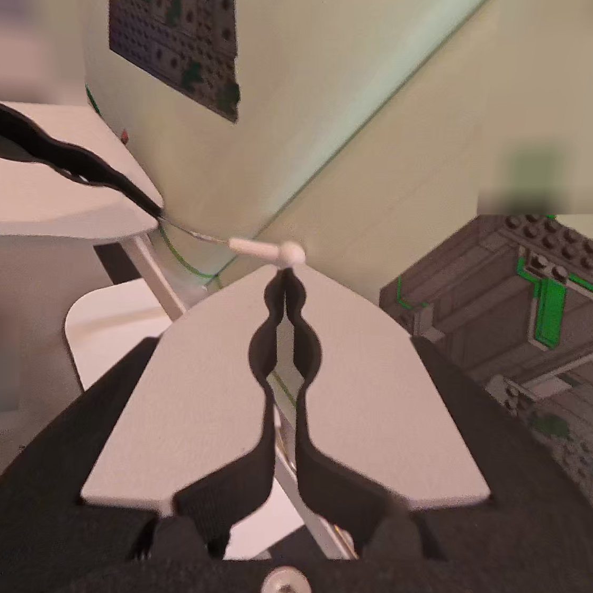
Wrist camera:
> checking depth order, the spot at <324, 223> or the spot at <339, 412> nearer the camera?
The spot at <339, 412>.
> Please tell me the depth of the spot at <230, 466> as seen from the camera.
6.8 centimetres.
> I'd like to know which is nearer the camera: the spot at <528, 275> or the spot at <235, 112>.
The spot at <528, 275>.
> Where along the depth axis is the spot at <25, 475>, counting from the camera?
6.6 centimetres.
> Please report the distance between the lens and the spot at <168, 96>.
15.7 centimetres.
> what's the real distance the spot at <25, 475> to the spot at <339, 412>
5.2 centimetres.
> How far do you reckon the spot at <230, 466> is from the spot at <324, 223>?
9.8 centimetres.
